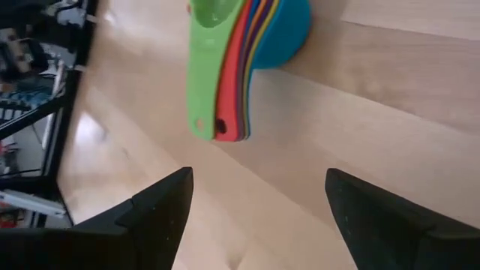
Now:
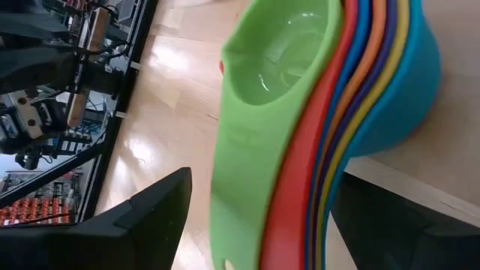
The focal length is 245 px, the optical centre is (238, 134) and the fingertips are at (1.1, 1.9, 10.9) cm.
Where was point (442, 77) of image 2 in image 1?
[311, 17]
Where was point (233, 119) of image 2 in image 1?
[199, 37]
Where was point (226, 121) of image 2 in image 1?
[195, 40]
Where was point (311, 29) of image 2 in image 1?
out of view
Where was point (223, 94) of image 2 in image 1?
[191, 25]
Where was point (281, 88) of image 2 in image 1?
[224, 15]
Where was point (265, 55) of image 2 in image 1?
[216, 1]
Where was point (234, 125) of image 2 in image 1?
[199, 40]
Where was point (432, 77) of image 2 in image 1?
[304, 8]
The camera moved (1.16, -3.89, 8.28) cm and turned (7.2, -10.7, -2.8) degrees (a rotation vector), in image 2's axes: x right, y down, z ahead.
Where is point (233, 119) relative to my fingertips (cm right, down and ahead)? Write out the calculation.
In image 1: (199, 37)
Lens distortion: small
With the camera's turn undone = (199, 37) rotated by (-7.2, 10.7, 2.8) degrees = (250, 71)
Parallax in y = 71 - 119 = -48 px
Pixels from centre = 71 - 134 = -63 px
Depth = (focal length * move down - pixels from centre * move ahead) / parallax = (245 * (-3.89) - (-63) * 8.28) / (-48) = (-953.05 - (-521.64)) / (-48) = -431.41 / (-48) = 9.0 cm
Right of the camera = (x - centre x) * depth / focal length = (233 - 238) * 9.0 / 245 = -0.2 cm
Down from the camera = (y - centre y) * depth / focal length = (119 - 134) * 9.0 / 245 = -0.6 cm
From the fingertips = (right, down, depth) - fingertips = (-0.2, -0.6, 9.0) - (1.1, 1.9, 10.9) = (-1.3, -2.5, -1.9) cm
Would closing now pinch that exact spot? no
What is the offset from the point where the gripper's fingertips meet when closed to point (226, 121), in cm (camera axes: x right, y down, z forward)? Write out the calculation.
In image 1: (195, 40)
Lens distortion: small
With the camera's turn undone = (195, 40) rotated by (-7.2, 10.7, 2.8) degrees = (246, 74)
Parallax in y = 74 - 121 = -47 px
Pixels from centre = 74 - 134 = -60 px
Depth = (focal length * move down - pixels from centre * move ahead) / parallax = (245 * (-3.89) - (-60) * 8.28) / (-47) = (-953.05 - (-496.8)) / (-47) = -456.25 / (-47) = 9.7 cm
Right of the camera = (x - centre x) * depth / focal length = (226 - 238) * 9.7 / 245 = -0.5 cm
Down from the camera = (y - centre y) * depth / focal length = (121 - 134) * 9.7 / 245 = -0.5 cm
From the fingertips = (right, down, depth) - fingertips = (-0.5, -0.5, 9.7) - (1.1, 1.9, 10.9) = (-1.6, -2.4, -1.2) cm
Would closing now pinch that exact spot? no
